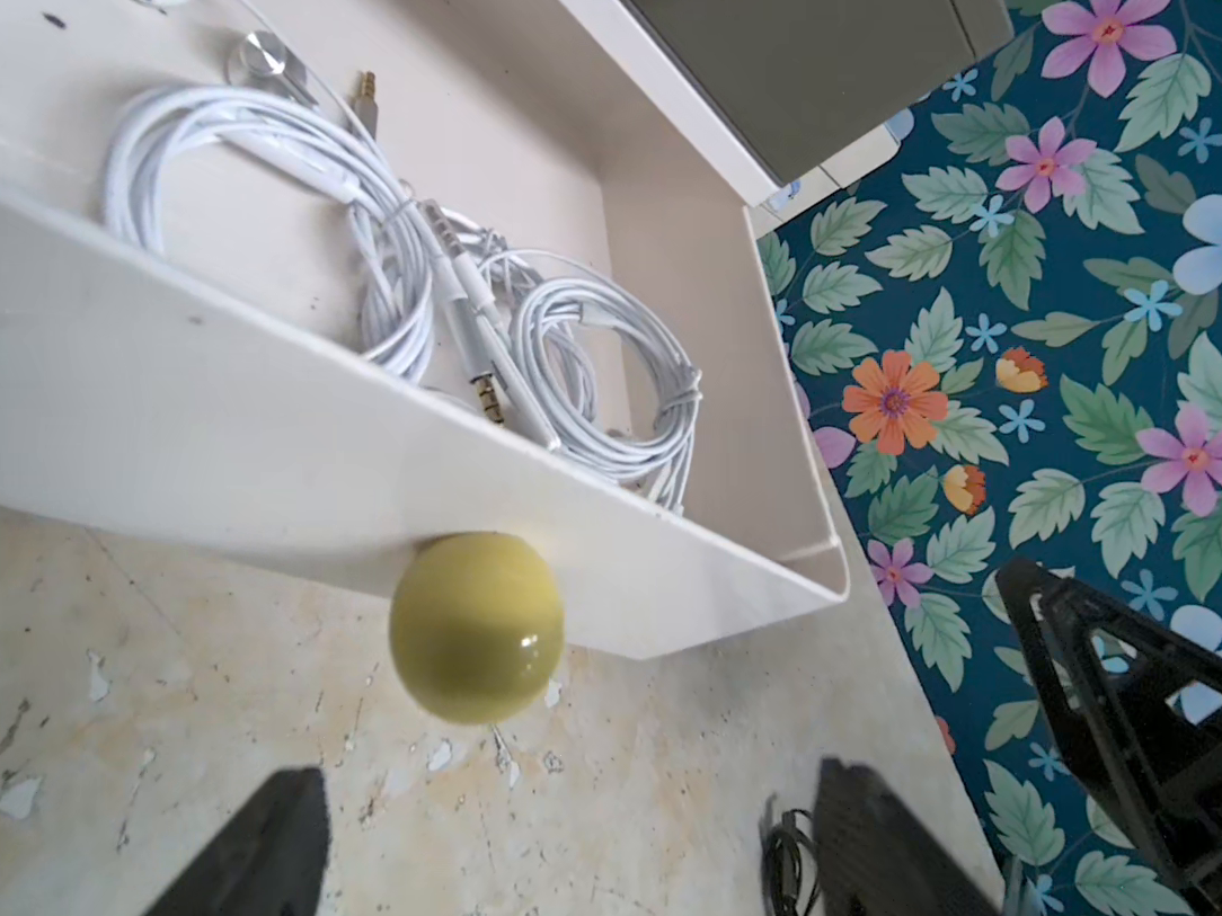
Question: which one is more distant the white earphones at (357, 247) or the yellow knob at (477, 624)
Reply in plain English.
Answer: Ranking the white earphones at (357, 247) and the yellow knob at (477, 624) by depth, the farther comes out as the white earphones.

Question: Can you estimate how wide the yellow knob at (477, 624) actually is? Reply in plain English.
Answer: In reality, the yellow knob at (477, 624) is 2.7 centimetres wide.

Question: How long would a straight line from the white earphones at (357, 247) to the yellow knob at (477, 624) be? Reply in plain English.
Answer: The white earphones at (357, 247) and the yellow knob at (477, 624) are 8.1 centimetres apart.

